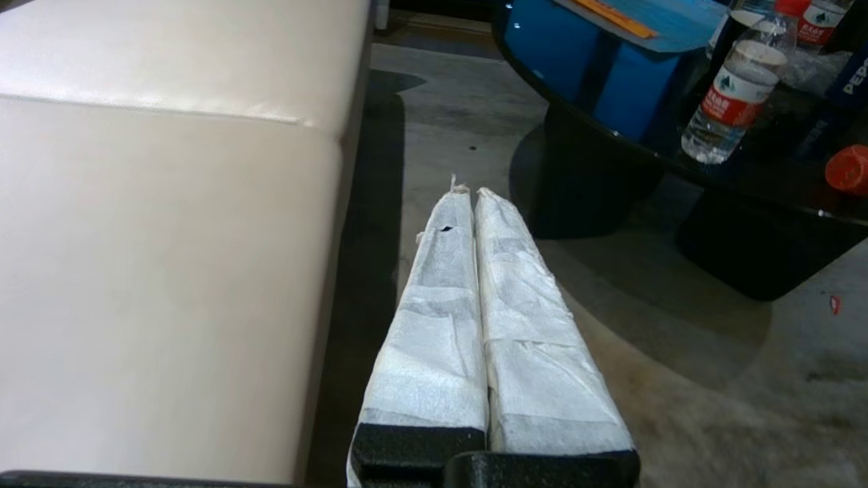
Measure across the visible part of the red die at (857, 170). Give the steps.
Actual size ≈ 6.4 cm
Edge pixels: (851, 194), (865, 146)
Apparent size = √((865 − 851)² + (194 − 146)²) = 50 px
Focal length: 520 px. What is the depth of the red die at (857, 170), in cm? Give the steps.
Depth = focal length × actual size ÷ apparent size = 520 × 6.4 ÷ 50 = 66.6 cm
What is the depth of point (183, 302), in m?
0.41
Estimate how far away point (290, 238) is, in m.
0.48
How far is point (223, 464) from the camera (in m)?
0.32
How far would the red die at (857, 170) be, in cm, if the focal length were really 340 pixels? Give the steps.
Depth = focal length × actual size ÷ apparent size = 340 × 6.4 ÷ 50 = 43.5 cm
